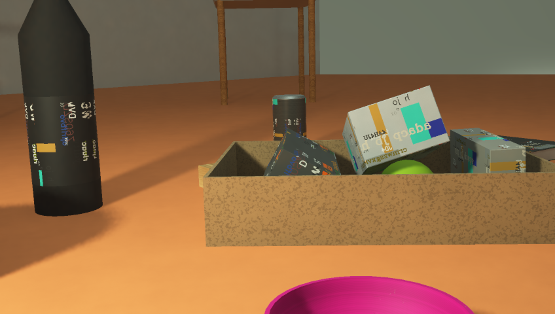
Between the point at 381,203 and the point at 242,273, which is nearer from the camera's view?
the point at 242,273

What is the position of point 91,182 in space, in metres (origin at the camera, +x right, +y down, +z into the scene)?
(-0.247, 0.033, 0.769)

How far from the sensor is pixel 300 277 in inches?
20.62

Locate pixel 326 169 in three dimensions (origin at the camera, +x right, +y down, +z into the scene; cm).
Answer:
(5.5, 1.4, 64.7)

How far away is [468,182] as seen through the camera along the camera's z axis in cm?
59.1

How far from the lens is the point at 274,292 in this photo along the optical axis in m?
0.492

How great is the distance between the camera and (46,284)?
52.1 centimetres

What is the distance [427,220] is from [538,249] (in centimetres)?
11.2

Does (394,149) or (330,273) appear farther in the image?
(394,149)

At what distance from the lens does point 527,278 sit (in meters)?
0.509

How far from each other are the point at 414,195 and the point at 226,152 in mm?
271

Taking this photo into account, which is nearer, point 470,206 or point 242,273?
point 242,273

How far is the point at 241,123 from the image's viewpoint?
5.785 ft

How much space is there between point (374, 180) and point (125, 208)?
1.186ft

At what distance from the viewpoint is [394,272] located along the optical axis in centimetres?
53.1

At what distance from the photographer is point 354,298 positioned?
0.403 meters

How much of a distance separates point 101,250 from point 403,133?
13.76 inches
